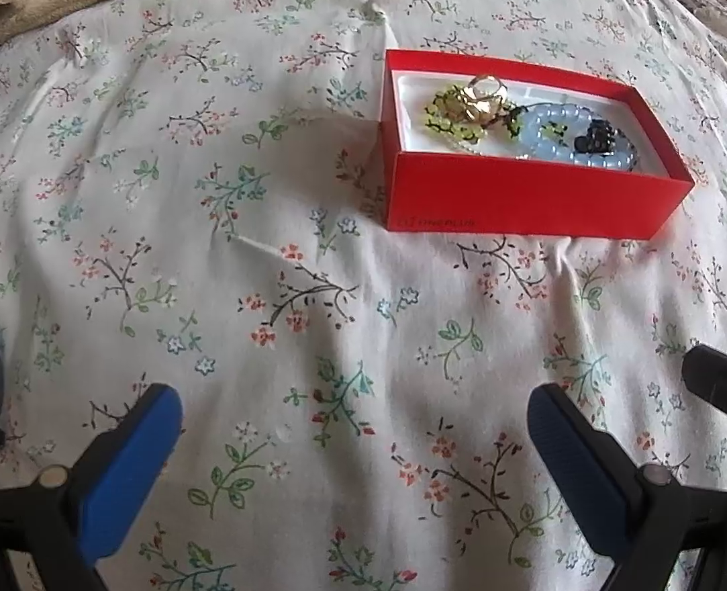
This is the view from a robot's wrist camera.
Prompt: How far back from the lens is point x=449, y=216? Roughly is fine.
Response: about 21 cm

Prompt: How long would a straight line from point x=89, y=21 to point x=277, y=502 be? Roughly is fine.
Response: about 50 cm

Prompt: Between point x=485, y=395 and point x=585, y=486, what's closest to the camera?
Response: point x=585, y=486

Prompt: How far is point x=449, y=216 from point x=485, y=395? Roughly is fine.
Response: about 9 cm

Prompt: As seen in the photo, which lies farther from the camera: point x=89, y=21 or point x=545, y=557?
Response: point x=89, y=21

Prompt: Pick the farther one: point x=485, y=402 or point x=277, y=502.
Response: point x=485, y=402

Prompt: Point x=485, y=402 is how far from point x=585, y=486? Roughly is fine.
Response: about 11 cm

